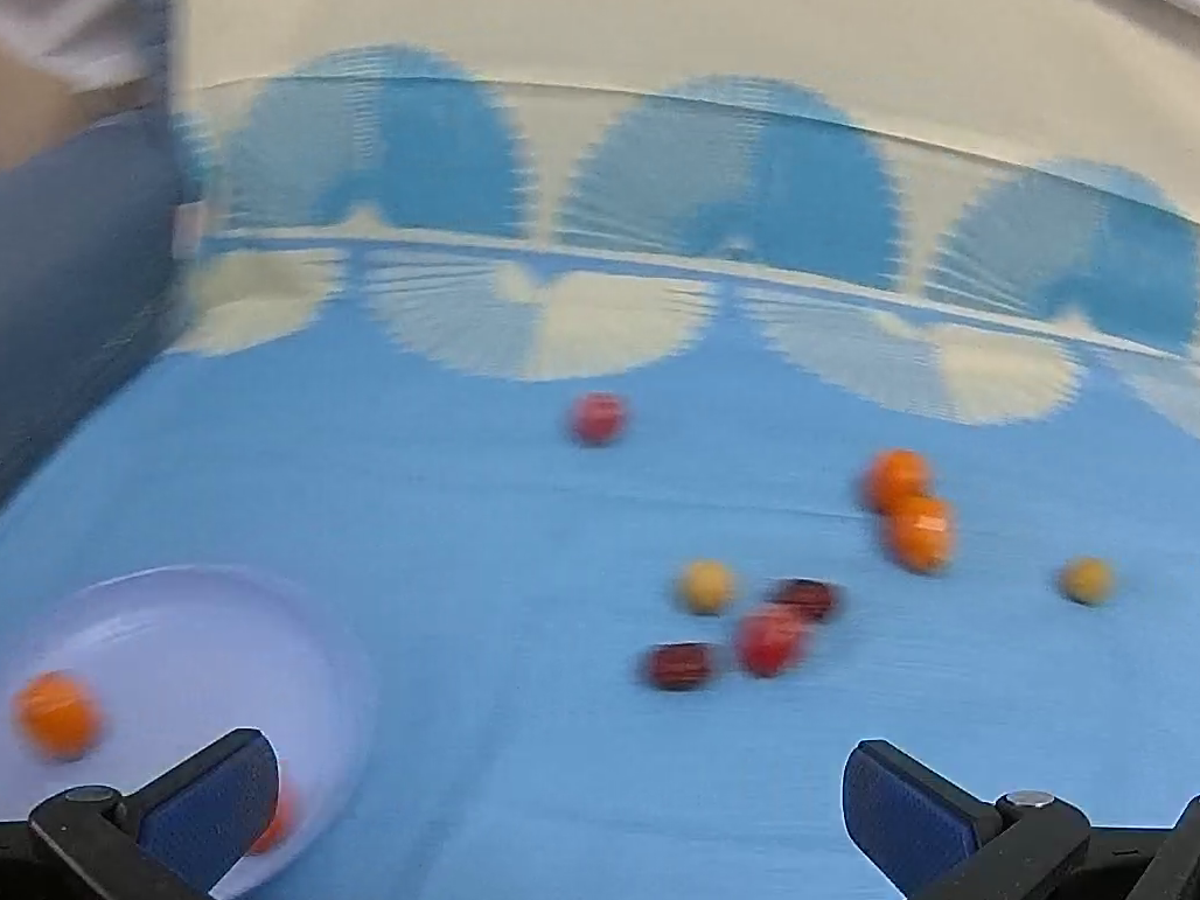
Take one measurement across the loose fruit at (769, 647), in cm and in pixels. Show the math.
Real size ≈ 3.3 cm
Edge pixels: (761, 677), (781, 606)
Size in pixels = √((781 - 761)² + (677 - 606)²) = 74 px
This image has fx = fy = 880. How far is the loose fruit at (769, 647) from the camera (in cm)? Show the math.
Distance = focal length · real size / size in pixels = 880 · 3.3 / 74 = 39.2 cm
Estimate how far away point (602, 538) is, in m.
0.457
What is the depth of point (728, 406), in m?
0.551
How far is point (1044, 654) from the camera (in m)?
0.385
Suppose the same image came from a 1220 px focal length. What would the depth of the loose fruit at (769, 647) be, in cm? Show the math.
Distance = focal length · real size / size in pixels = 1220 · 3.3 / 74 = 54.4 cm
